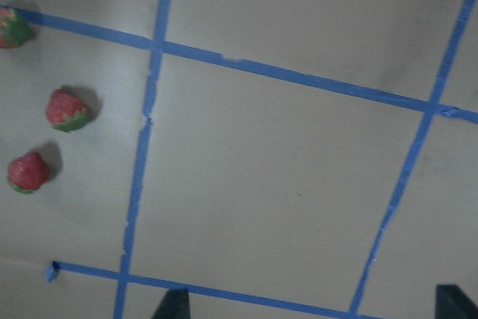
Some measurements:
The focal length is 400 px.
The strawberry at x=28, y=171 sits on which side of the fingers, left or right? My answer: left.
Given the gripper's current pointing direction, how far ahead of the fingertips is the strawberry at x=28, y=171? The strawberry at x=28, y=171: 183 mm.
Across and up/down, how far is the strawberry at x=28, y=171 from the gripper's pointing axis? Go 228 mm to the left and 21 mm up.
